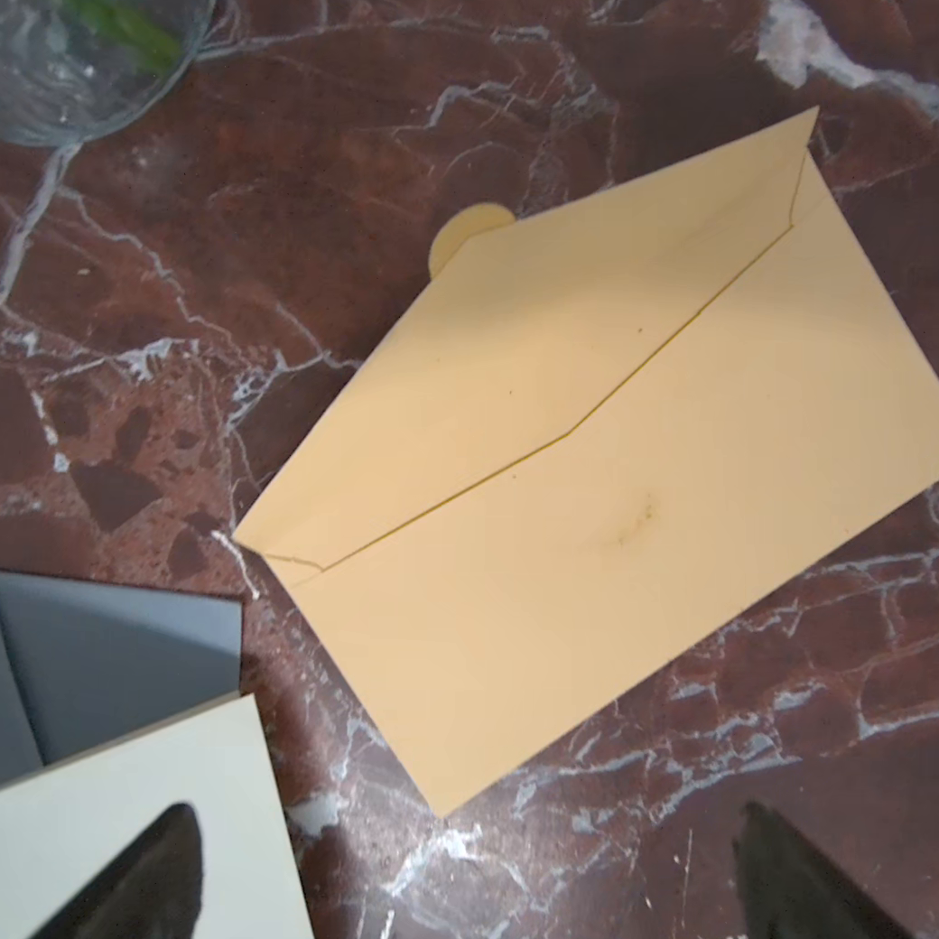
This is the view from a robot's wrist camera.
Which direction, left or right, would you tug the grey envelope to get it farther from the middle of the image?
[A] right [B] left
B
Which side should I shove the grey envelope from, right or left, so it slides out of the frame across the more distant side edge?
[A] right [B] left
B
